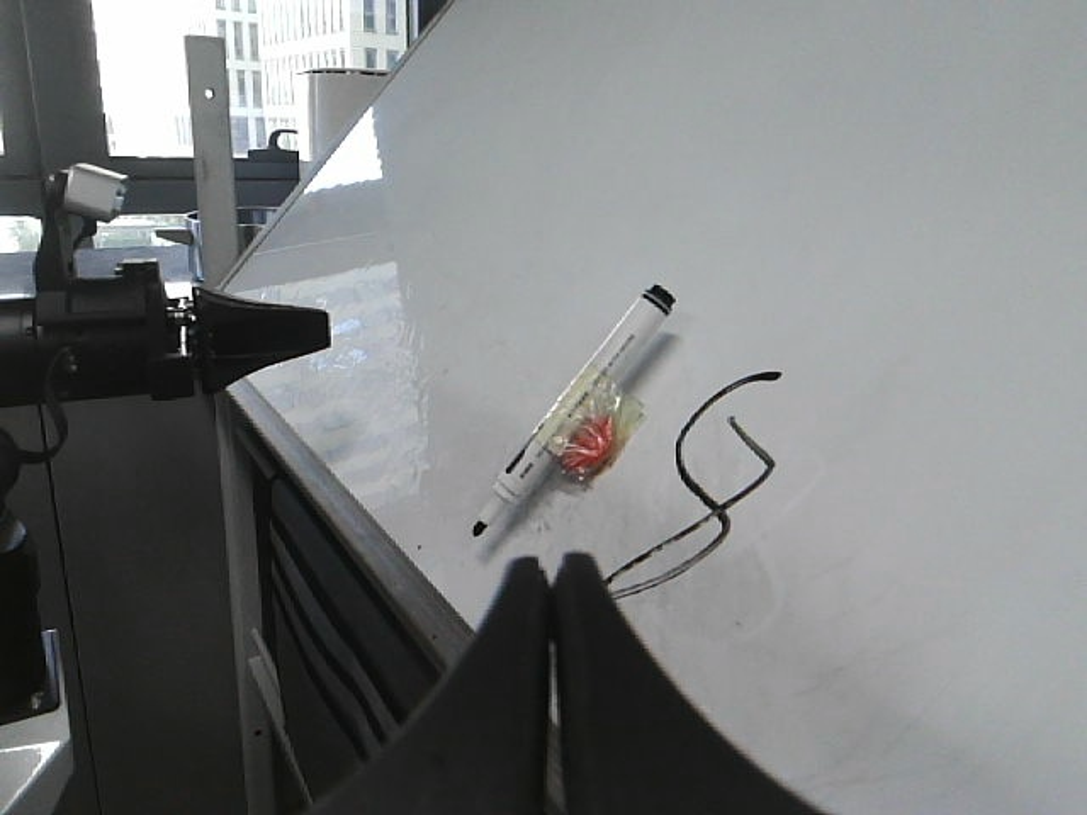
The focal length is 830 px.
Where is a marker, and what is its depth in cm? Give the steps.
Pixel: (617, 355)
Edge pixels: (474, 535), (666, 291)
Size in pixels = sqrt((666 - 474)^2 + (535 - 291)^2) = 310 px
Actual size ≈ 14.4 cm
Depth = focal length * actual size / size in pixels = 830 * 14.4 / 310 = 38.6 cm
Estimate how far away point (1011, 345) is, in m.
0.274
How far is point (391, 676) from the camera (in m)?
0.424
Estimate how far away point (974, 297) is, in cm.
29.2
